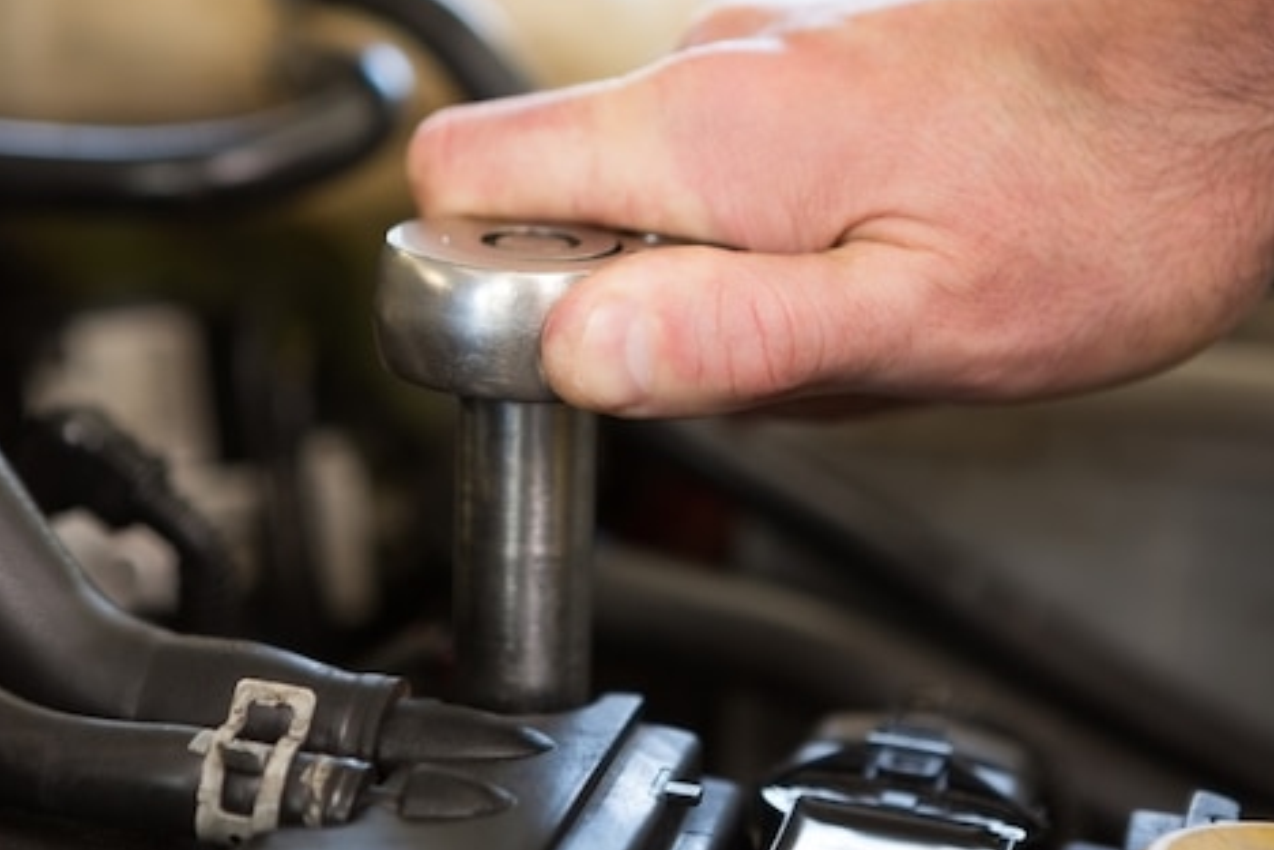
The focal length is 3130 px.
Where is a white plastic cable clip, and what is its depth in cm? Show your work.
Location: (251, 758)
Edges: (213, 840), (284, 685)
Span in pixels = sqrt((284 - 213)**2 + (840 - 685)**2) = 170 px
Physical span ~ 2.3 cm
Distance from the camera = focal length * physical span / span in pixels = 3130 * 2.3 / 170 = 42.3 cm
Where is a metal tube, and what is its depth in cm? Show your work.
Location: (524, 554)
Edges: (521, 401), (524, 709)
Span in pixels = sqrt((524 - 521)**2 + (709 - 401)**2) = 308 px
Physical span ~ 4.6 cm
Distance from the camera = focal length * physical span / span in pixels = 3130 * 4.6 / 308 = 46.7 cm
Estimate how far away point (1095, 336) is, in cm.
51.6
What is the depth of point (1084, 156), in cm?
50.9
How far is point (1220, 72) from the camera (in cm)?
51.7
